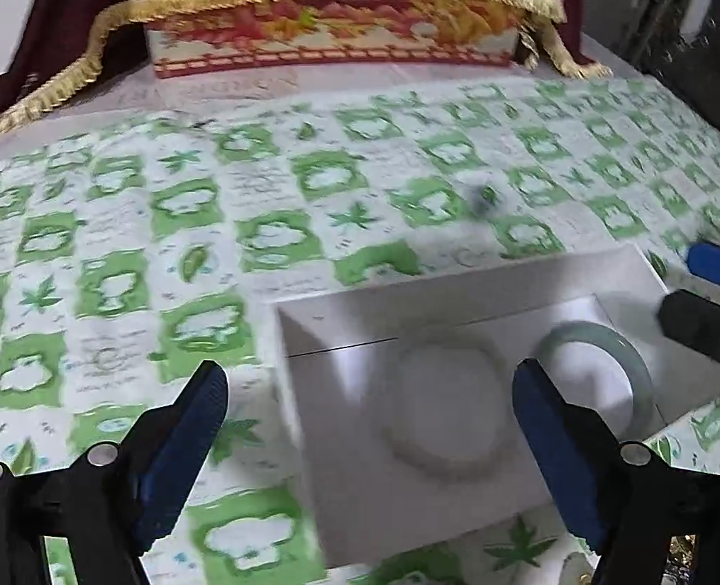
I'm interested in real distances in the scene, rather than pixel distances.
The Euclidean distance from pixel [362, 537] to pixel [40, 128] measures 16 inches.
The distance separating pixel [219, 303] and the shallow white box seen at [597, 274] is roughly 8 inches.
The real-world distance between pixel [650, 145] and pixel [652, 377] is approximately 12 inches.
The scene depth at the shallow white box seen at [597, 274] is 8 inches.
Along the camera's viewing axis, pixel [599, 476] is 3 inches out.
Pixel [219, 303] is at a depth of 8 inches.
